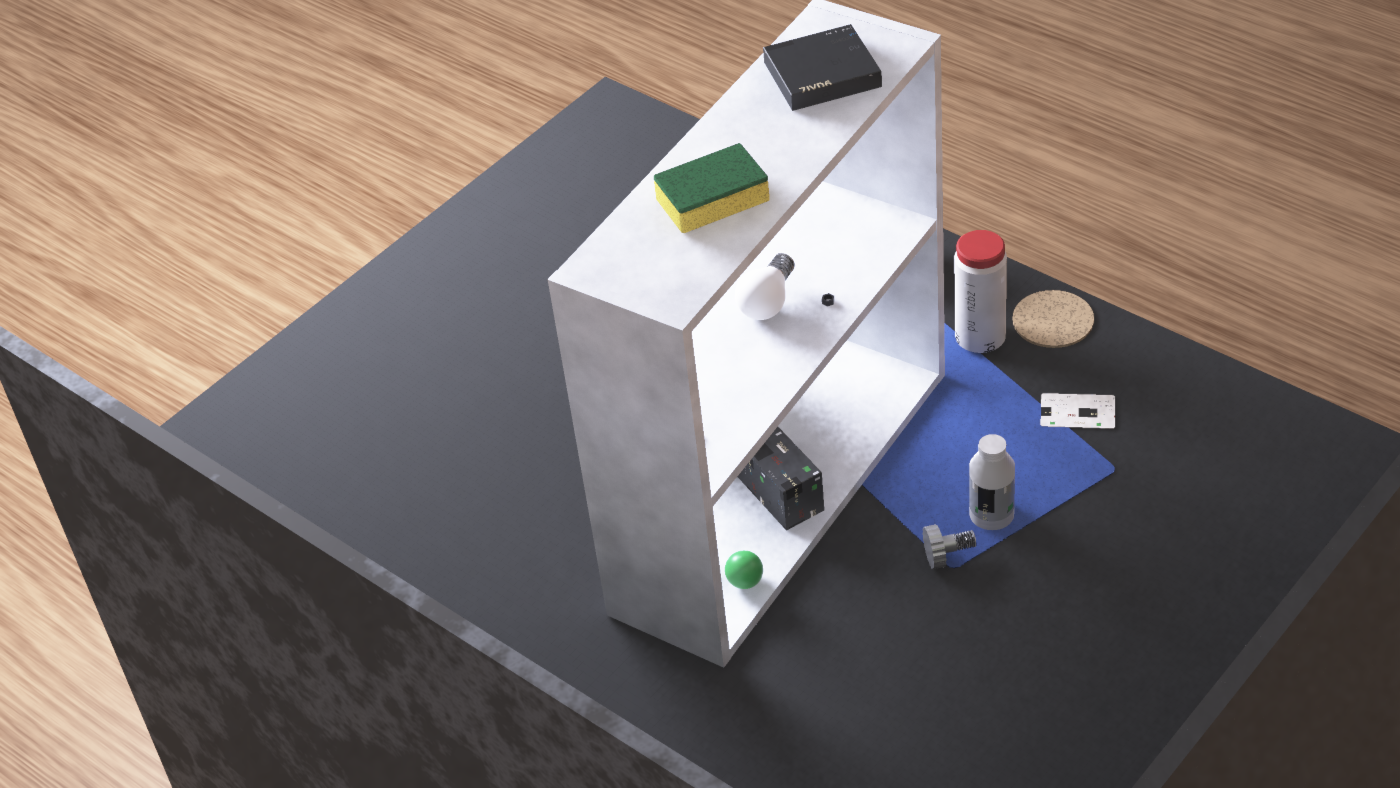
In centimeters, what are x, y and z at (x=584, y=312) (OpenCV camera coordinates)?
(-11.0, -7.8, 219.0)

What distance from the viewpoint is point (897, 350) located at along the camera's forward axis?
275.7 cm

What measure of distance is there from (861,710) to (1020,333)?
0.60m

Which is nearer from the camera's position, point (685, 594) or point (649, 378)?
point (649, 378)

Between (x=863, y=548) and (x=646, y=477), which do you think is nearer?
(x=646, y=477)

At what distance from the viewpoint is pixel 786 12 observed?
435.8cm

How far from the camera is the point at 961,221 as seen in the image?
3.89m

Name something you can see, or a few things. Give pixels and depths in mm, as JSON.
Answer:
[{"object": "sponge", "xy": [711, 187], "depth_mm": 2214}, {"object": "card", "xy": [1078, 410], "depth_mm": 2701}]

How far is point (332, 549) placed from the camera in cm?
227.0

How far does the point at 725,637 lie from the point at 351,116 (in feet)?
6.76

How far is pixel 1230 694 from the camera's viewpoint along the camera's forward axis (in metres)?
2.04

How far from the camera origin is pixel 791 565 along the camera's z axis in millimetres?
2552

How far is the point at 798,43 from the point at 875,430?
518mm

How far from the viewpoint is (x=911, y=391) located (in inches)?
107.37

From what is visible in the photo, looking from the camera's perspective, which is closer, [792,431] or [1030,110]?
[792,431]

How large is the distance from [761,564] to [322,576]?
1.615 feet

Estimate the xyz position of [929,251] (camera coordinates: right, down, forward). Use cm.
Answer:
(26.1, -16.2, 261.2)

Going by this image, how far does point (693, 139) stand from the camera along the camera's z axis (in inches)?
91.32
